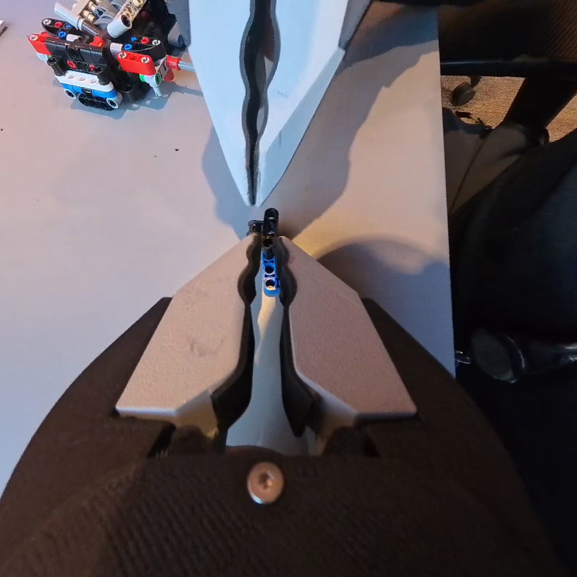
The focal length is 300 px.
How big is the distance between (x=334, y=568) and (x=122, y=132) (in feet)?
0.77

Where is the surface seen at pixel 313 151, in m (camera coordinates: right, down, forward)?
(0.015, -0.090, 0.193)

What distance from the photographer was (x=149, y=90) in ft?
0.66

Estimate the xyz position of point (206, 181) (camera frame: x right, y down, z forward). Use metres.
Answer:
(-0.052, -0.068, 0.183)

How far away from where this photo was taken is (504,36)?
0.26 metres

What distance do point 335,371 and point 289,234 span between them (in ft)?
0.37

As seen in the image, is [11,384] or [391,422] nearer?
[391,422]

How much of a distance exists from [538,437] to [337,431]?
16.5cm

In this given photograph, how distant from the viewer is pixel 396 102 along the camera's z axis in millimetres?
207

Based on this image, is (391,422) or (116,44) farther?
(116,44)

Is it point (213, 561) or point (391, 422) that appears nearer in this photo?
point (213, 561)

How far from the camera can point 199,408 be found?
0.217ft

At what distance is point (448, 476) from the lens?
5.9cm

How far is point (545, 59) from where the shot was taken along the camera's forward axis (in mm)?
260

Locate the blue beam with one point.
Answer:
(270, 276)

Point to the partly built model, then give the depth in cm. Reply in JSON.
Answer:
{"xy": [106, 44], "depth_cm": 17.8}

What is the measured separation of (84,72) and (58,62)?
14 millimetres

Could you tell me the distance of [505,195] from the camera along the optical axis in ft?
0.68

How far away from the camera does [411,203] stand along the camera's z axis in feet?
0.61
